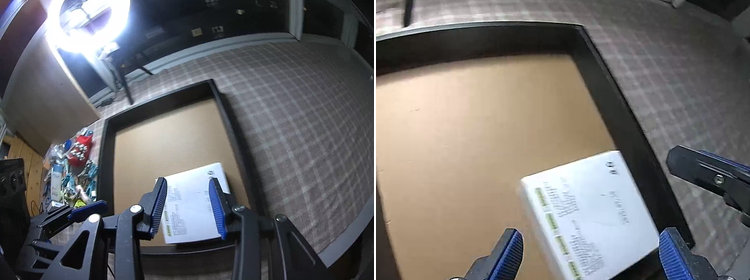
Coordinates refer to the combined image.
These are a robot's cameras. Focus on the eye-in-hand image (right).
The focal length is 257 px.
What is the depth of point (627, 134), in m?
0.334
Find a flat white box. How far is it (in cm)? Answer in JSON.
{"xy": [593, 215], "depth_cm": 25.7}
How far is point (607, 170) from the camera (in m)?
0.290
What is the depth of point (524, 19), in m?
0.369
